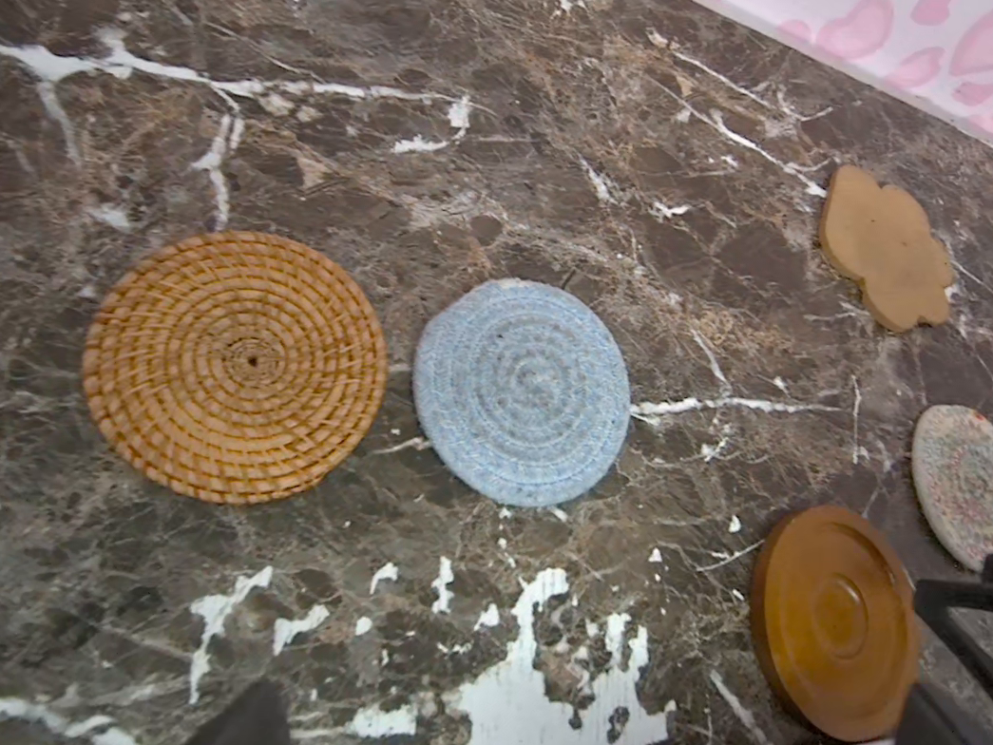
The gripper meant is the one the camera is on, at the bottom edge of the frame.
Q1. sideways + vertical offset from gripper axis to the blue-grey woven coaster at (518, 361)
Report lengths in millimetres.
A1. 29 mm left / 53 mm down

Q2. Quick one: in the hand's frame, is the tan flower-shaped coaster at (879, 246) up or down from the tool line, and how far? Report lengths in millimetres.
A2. 53 mm down

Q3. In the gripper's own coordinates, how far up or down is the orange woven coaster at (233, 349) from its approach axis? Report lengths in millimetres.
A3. 25 mm down

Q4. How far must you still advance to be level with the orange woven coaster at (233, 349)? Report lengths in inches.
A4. 6.7 in

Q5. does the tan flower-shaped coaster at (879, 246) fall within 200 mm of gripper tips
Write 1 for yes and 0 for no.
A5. 0

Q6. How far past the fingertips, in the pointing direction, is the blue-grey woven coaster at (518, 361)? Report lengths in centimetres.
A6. 21.2 cm

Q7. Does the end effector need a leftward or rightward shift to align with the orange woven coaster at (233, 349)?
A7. left

